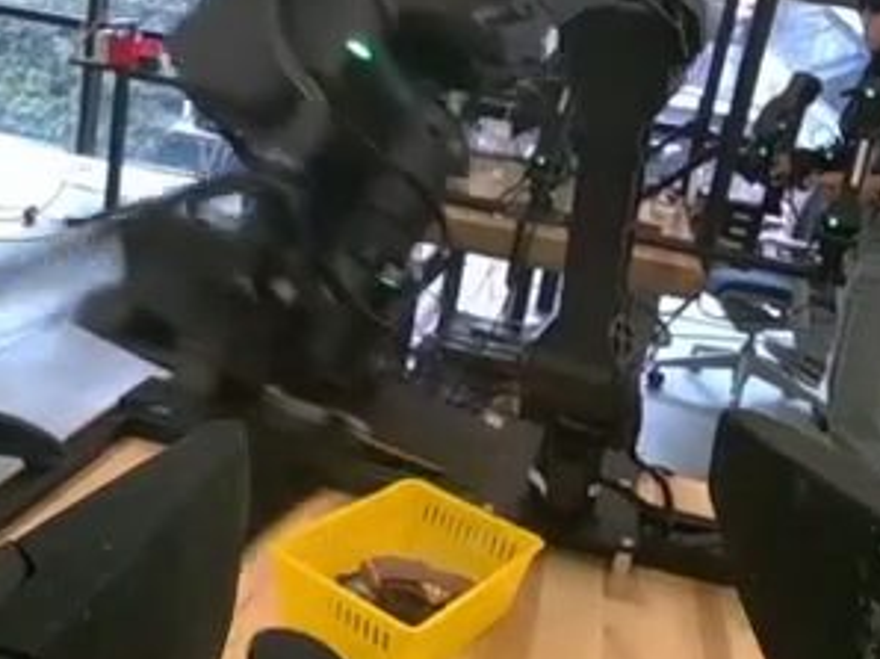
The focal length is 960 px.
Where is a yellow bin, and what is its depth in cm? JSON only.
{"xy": [408, 524], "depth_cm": 67.9}
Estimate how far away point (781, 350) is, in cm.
364.2
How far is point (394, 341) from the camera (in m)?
0.357
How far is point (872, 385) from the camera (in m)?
2.233
